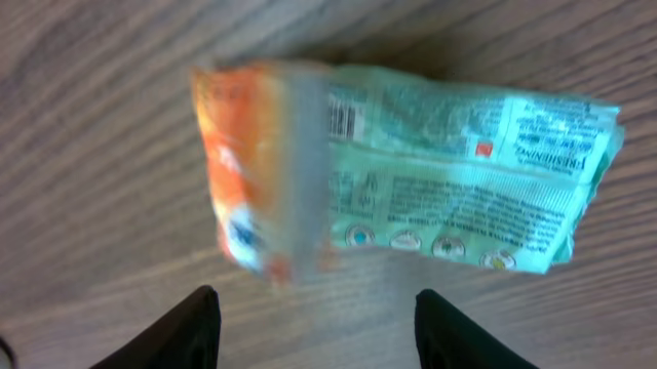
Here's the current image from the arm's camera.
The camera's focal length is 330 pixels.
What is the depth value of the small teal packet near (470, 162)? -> 11.7cm
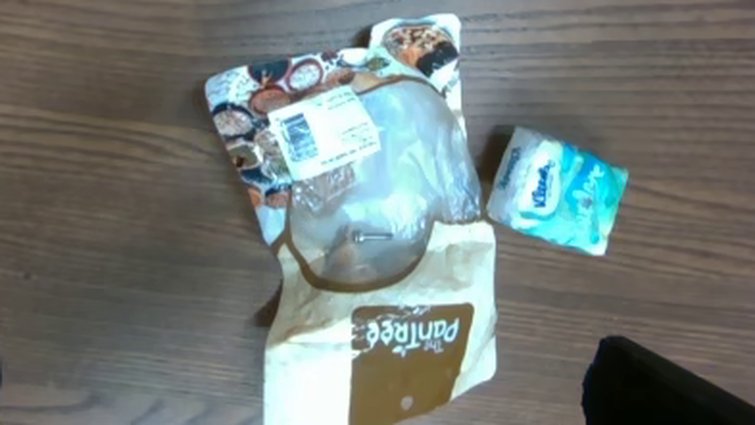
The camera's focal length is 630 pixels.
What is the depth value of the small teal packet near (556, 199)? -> 33.2cm
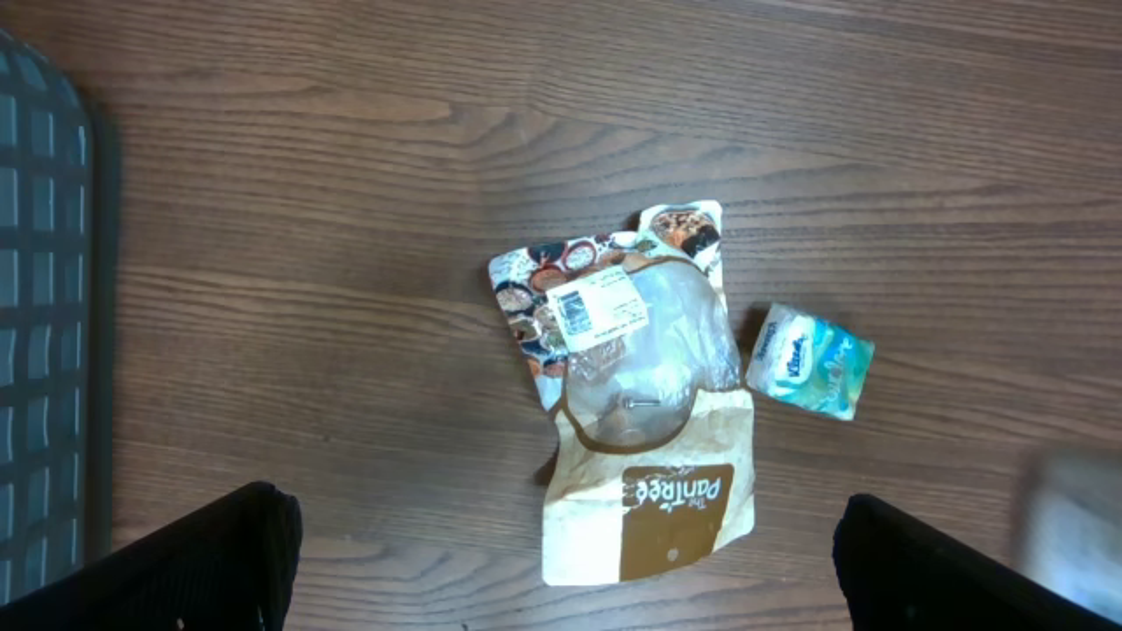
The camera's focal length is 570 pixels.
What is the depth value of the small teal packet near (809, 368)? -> 33.1cm
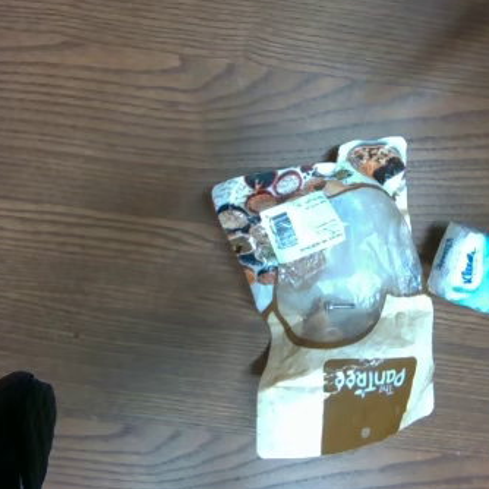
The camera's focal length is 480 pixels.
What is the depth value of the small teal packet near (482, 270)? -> 33.3cm
